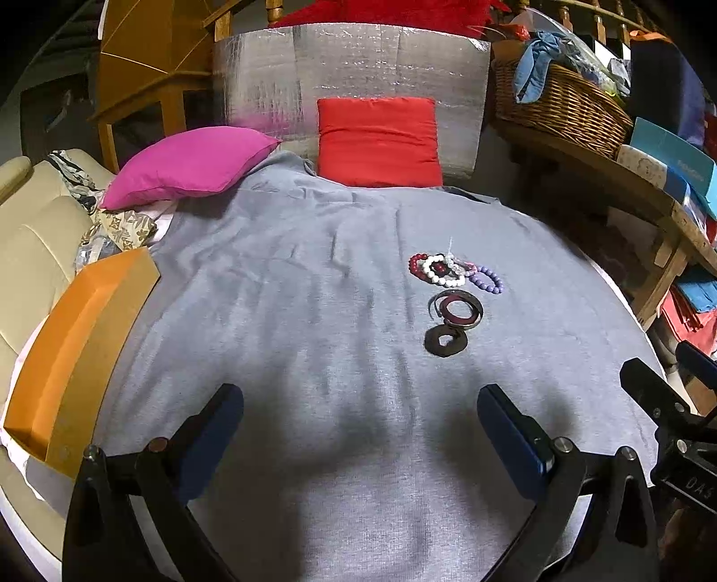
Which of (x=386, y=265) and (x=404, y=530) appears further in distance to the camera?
(x=386, y=265)

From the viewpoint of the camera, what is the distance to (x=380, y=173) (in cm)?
75.9

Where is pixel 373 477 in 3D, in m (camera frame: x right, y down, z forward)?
(0.013, 0.136, 0.191)

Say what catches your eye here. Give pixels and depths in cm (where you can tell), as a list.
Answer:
- red cushion [379, 141]: 76.0 cm
- white bead bracelet [442, 271]
- purple bead bracelet [488, 279]

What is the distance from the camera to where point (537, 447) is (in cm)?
6.3

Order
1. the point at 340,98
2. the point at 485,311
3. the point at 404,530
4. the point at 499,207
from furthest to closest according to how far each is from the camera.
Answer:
the point at 340,98 > the point at 499,207 > the point at 485,311 > the point at 404,530

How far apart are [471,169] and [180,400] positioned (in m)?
1.145

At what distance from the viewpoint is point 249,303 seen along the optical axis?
340 millimetres

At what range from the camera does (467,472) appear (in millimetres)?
188

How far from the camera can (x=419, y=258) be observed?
1.360ft

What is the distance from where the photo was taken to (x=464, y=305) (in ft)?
1.096

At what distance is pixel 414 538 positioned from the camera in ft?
0.496

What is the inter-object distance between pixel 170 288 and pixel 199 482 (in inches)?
15.42

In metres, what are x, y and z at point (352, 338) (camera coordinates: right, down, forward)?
(-0.006, 0.033, 0.297)

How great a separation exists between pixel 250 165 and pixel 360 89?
0.548m

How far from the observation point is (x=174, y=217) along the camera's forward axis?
520 mm

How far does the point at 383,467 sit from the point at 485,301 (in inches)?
9.87

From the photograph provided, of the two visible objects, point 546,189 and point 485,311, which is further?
point 546,189
